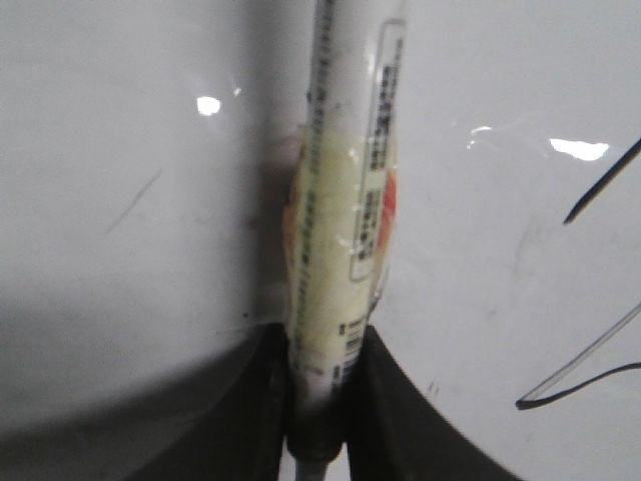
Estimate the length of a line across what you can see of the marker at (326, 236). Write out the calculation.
Actual span ≈ 2.0 cm
Opposite edges: (284, 230), (387, 246)
Span in pixels = √((387 − 284)² + (246 − 230)²) = 104 px
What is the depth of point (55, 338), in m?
0.10
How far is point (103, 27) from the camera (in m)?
0.08
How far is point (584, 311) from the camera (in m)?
0.14
